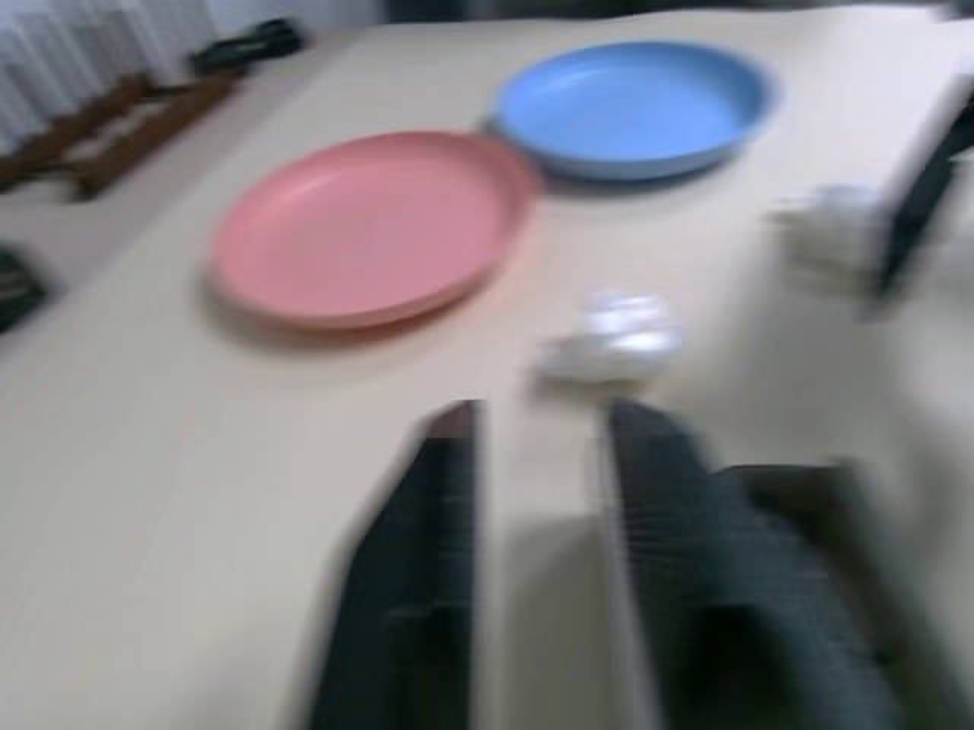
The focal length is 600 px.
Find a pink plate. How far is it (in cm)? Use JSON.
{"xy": [373, 231], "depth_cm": 37.4}
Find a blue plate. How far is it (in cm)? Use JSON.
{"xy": [569, 107], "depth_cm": 45.5}
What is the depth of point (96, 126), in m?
0.555
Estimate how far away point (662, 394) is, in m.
0.259
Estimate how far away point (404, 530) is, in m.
0.068
